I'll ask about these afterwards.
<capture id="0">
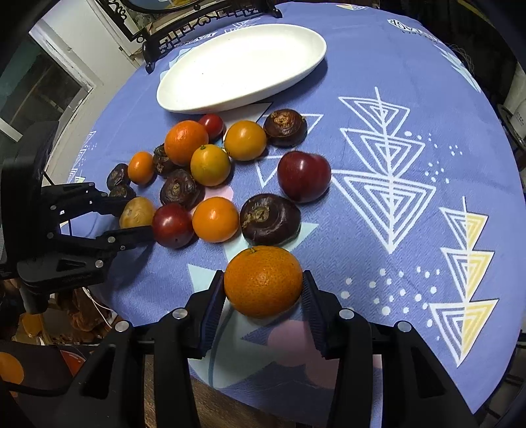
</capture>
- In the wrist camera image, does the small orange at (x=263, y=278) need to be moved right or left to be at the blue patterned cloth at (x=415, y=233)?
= right
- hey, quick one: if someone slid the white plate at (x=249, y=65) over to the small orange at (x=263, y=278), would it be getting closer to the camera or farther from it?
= closer
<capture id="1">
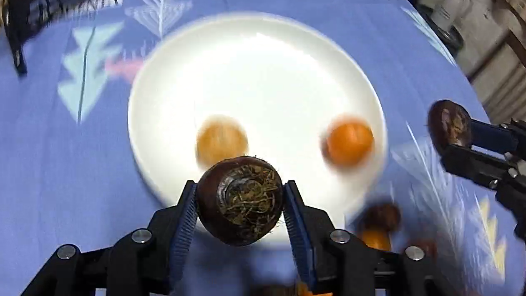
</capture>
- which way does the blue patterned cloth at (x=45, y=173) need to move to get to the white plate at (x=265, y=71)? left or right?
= right
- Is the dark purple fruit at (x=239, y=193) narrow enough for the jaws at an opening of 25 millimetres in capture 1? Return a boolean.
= false
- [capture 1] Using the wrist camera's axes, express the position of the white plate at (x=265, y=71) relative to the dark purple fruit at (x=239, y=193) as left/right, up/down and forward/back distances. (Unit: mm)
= 29 right, then 90 up, then 186 forward
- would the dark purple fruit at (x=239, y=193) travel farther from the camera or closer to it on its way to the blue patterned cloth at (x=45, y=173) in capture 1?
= farther
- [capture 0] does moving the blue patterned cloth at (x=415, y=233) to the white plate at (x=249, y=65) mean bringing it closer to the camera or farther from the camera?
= farther
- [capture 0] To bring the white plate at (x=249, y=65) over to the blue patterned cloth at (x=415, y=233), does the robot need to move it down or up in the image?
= down
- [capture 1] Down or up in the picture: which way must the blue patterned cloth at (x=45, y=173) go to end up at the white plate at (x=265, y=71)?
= up
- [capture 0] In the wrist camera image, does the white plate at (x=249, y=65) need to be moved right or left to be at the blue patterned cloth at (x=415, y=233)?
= right
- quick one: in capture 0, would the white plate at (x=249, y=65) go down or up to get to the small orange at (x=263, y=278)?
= down
